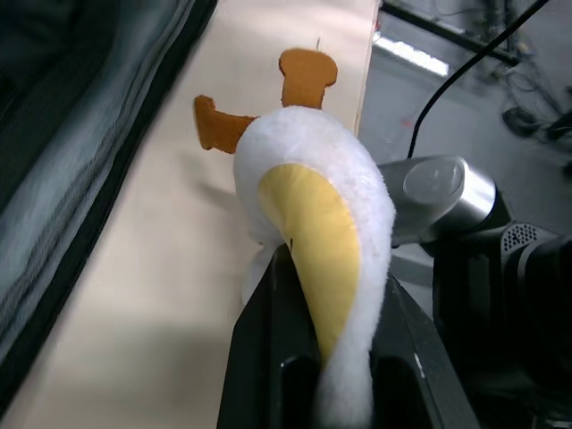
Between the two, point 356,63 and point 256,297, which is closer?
point 256,297

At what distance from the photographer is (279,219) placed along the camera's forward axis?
0.229 feet

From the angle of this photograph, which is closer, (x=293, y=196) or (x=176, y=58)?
(x=293, y=196)

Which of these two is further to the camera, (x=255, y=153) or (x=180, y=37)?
(x=180, y=37)

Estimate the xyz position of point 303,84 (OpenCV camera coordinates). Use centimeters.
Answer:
(0.6, -4.4, 11.9)

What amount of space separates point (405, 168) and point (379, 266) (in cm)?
31.8

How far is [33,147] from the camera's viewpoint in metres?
0.13

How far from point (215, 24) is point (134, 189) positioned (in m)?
0.11

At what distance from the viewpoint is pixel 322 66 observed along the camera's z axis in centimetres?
13.0

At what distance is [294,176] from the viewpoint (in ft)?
0.22

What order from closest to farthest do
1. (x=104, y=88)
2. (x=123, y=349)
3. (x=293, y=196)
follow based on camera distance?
(x=293, y=196), (x=123, y=349), (x=104, y=88)

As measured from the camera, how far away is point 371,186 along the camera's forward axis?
0.06 meters

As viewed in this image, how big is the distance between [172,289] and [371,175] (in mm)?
80

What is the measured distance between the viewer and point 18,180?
0.12 m

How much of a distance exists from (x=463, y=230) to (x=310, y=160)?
273 millimetres

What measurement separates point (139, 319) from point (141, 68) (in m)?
0.12

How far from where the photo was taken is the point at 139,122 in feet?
0.48

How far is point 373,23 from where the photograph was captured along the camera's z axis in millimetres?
222

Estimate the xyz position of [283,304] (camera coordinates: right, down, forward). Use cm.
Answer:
(0.0, 1.6, 6.2)

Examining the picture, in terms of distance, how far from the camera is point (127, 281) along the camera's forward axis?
0.11 m

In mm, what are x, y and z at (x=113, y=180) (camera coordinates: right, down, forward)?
(-64, -12, 130)

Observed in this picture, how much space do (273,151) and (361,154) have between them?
0.02 meters

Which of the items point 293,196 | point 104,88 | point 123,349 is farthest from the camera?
point 104,88
